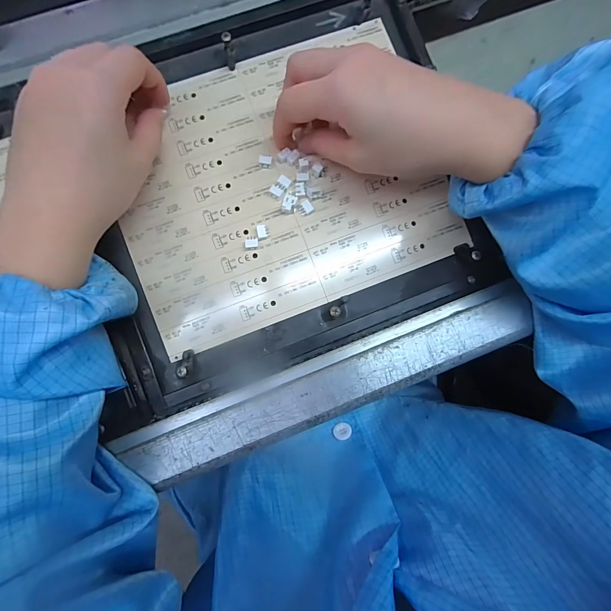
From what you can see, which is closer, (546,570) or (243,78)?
(546,570)

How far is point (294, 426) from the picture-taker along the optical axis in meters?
0.241

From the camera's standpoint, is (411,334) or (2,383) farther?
(411,334)

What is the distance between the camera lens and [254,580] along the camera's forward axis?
22.0cm

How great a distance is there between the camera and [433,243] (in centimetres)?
26.8

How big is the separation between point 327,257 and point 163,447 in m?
0.188

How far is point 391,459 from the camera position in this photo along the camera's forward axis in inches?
12.23

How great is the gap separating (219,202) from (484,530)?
0.311 metres

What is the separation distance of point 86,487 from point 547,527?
0.284 metres

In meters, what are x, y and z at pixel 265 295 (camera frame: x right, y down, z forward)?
(-0.032, -0.008, 0.256)

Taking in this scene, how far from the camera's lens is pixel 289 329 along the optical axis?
0.257 m

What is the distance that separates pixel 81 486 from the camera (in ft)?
0.635

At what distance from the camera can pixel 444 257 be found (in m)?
0.268

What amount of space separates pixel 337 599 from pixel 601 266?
0.271 metres

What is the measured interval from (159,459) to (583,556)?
267mm

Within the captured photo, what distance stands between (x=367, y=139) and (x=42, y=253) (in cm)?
19.6

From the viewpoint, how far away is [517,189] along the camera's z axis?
17.8 centimetres

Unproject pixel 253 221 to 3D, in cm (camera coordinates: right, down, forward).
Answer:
(-4.2, -6.7, 25.9)

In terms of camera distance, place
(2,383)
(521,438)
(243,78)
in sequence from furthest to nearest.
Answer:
(243,78)
(521,438)
(2,383)

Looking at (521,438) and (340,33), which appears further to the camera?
(340,33)

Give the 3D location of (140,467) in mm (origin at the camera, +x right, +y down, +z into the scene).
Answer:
(-118, 116, 232)

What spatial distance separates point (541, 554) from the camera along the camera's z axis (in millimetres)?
201

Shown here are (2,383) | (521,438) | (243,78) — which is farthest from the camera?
(243,78)
